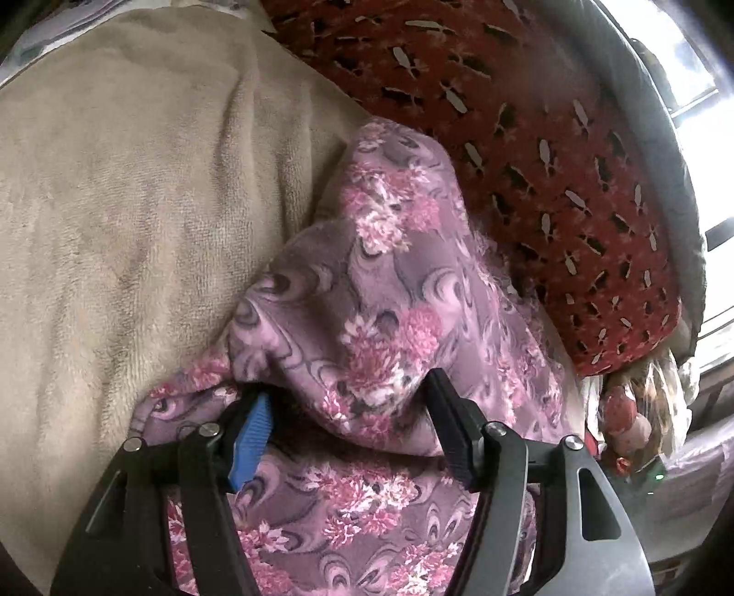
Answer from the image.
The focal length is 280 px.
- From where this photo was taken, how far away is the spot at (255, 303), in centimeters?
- I'd say 10.6 centimetres.
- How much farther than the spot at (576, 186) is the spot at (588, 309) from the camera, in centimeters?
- 11.8 centimetres farther.
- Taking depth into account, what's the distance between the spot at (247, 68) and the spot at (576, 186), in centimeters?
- My estimate is 40.3 centimetres.
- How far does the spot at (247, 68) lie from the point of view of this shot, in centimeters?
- The spot at (247, 68) sits about 16.7 centimetres away.
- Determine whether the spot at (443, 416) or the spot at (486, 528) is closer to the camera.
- The spot at (486, 528) is nearer.
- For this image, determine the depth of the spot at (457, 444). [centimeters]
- Somewhere near 8.0 centimetres.
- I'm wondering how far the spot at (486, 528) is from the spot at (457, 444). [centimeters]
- Straight line: 3.8 centimetres.
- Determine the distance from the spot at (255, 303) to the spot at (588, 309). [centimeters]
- About 54.1 centimetres apart.
